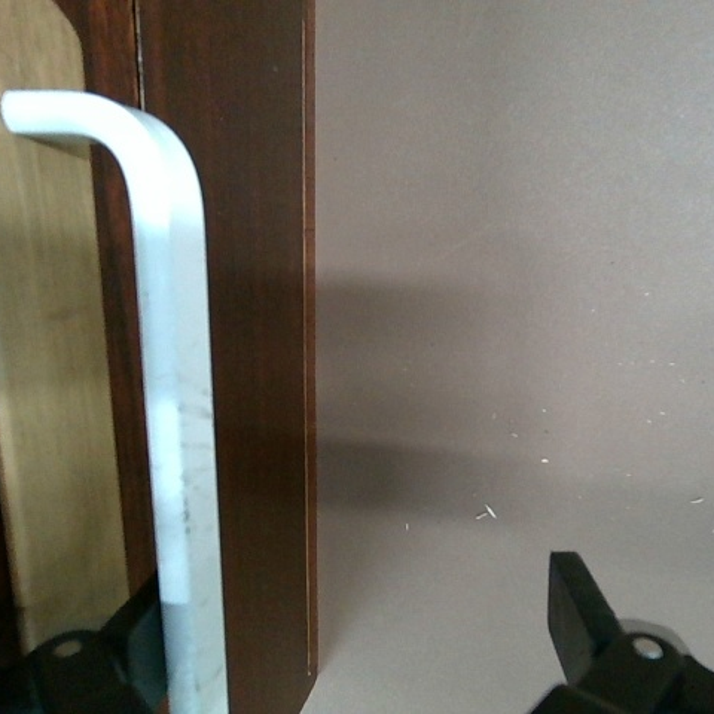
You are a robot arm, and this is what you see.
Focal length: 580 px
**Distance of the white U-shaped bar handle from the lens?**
104mm.

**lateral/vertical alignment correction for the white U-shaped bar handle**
Just 37mm left and 104mm up.

